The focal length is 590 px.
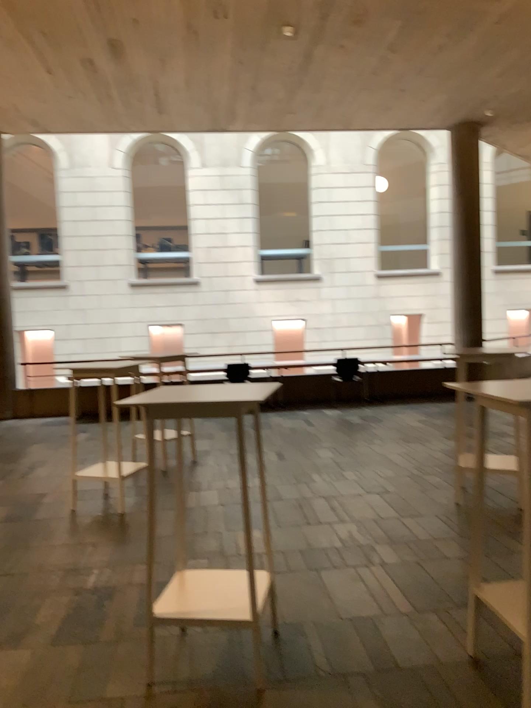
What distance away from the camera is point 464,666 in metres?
2.47

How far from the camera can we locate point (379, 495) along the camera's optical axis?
4.75 metres

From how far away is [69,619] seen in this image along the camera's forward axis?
9.79 ft

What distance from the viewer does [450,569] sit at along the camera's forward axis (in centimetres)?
341

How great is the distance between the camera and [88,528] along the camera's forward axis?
426 centimetres

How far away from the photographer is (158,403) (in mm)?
2463

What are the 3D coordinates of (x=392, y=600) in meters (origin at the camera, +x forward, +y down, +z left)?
(3.07, 1.29, -0.66)

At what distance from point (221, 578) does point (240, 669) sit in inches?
15.4

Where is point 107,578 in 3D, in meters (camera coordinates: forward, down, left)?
(3.45, 1.32, 0.93)

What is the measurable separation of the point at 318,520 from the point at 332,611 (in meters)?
1.30

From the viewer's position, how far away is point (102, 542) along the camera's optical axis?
13.1 ft

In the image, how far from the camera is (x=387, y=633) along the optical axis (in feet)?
9.04

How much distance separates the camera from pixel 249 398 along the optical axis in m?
2.44

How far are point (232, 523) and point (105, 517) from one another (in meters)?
0.98

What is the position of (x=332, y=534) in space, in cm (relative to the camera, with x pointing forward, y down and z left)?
(402, 124, -44)
